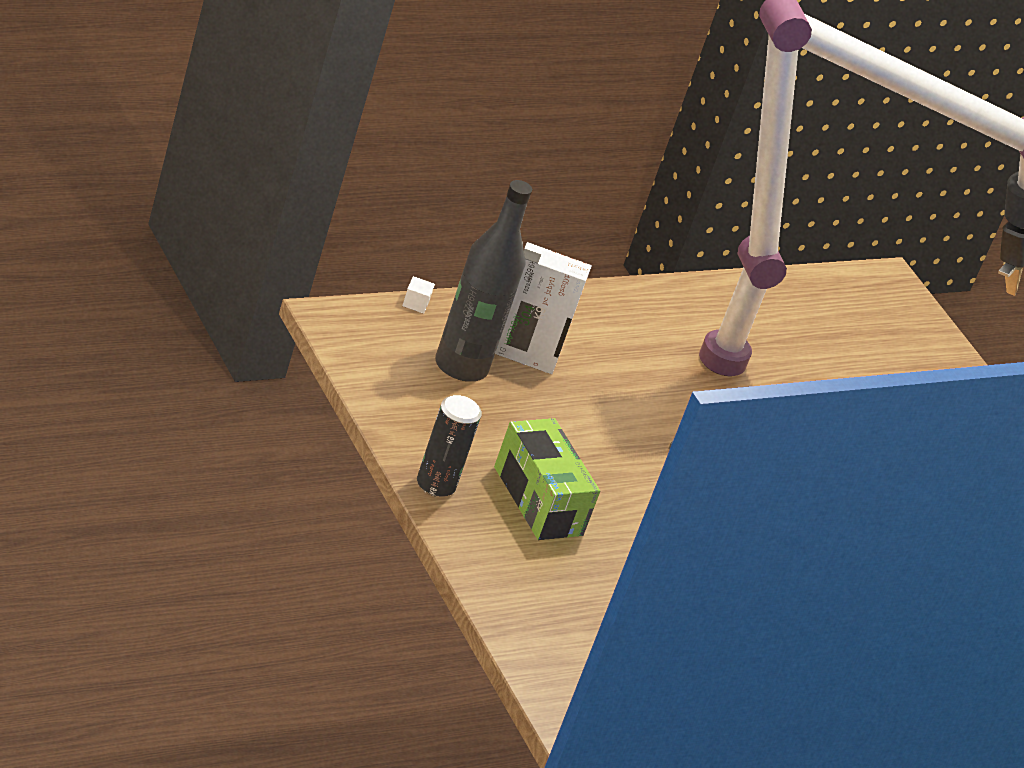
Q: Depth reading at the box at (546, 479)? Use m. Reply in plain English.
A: Estimated at 3.98 m.
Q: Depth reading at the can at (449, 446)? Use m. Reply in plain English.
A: Estimated at 3.97 m.
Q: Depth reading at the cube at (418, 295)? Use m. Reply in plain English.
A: Estimated at 4.30 m.
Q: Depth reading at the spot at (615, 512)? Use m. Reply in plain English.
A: Estimated at 4.10 m.
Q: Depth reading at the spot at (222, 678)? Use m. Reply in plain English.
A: Estimated at 4.98 m.
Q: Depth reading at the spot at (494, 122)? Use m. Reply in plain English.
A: Estimated at 6.45 m.
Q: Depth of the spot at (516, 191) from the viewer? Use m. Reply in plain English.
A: It's 4.07 m away.
